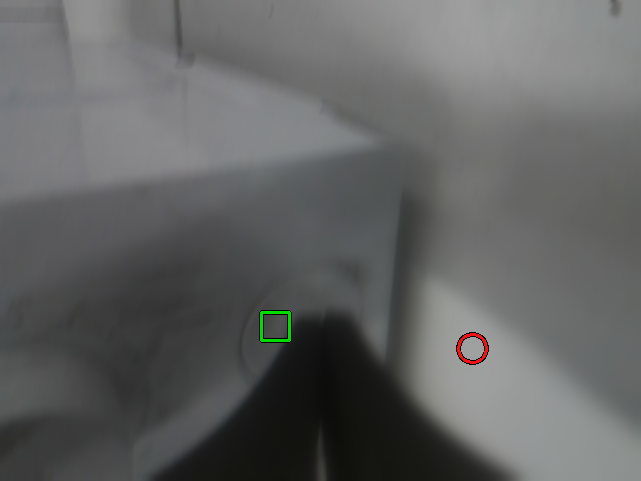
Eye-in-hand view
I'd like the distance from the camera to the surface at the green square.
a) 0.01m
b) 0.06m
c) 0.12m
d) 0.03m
c)
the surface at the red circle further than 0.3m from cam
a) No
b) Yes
a)
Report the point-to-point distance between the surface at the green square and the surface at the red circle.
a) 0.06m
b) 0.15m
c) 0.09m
a)
